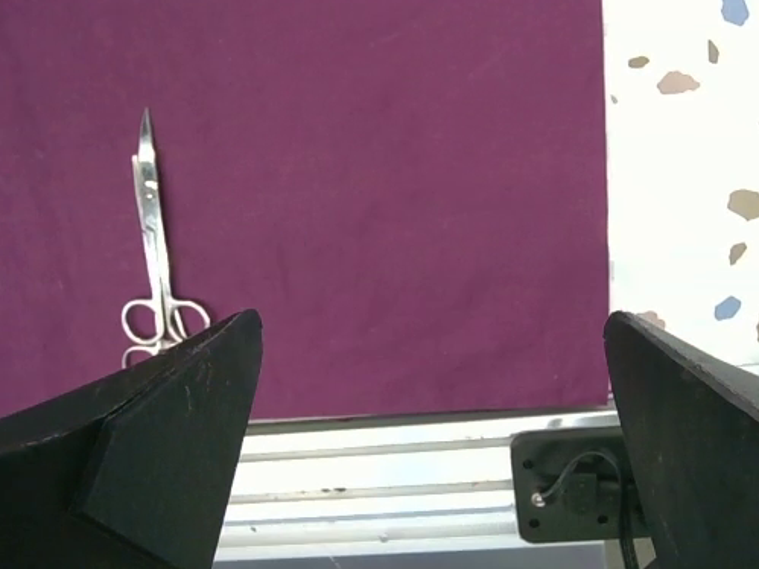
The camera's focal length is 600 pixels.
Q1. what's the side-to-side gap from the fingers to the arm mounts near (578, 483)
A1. right 8.4 cm

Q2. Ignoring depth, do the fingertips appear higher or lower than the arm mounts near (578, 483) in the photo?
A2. higher

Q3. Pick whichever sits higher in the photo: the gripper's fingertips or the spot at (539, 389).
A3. the gripper's fingertips

